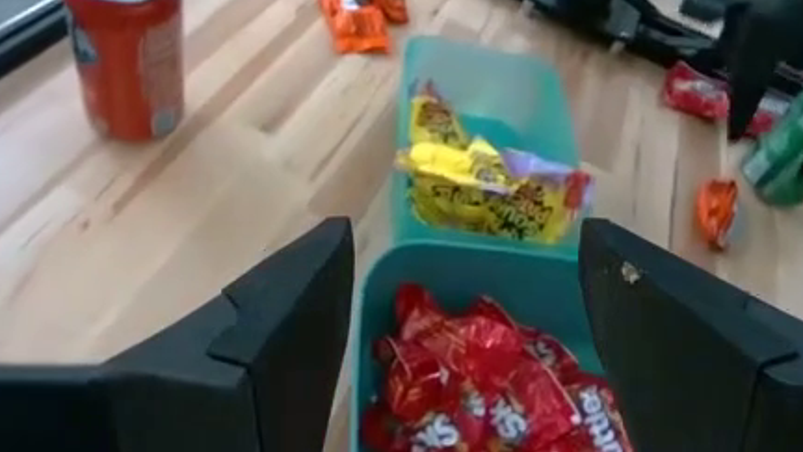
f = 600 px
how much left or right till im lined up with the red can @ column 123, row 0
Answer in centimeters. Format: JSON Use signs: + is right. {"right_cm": -17.6}
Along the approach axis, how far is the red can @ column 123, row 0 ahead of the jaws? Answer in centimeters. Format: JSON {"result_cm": 24.6}
